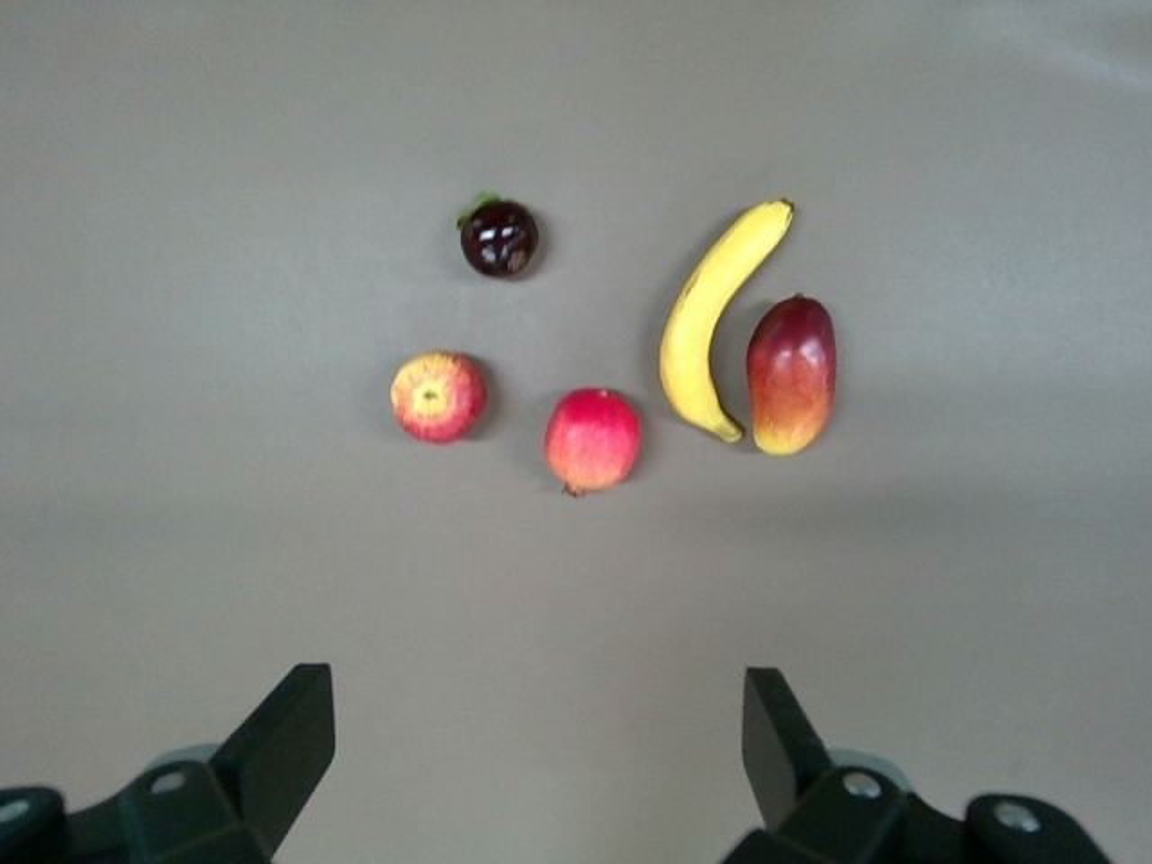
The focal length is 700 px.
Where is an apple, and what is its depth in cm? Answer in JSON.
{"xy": [438, 387], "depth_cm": 53.2}
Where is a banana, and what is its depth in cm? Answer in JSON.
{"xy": [753, 234], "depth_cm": 52.4}
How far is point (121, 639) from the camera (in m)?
0.647
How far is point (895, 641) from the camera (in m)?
0.597
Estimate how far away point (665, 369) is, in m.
0.546
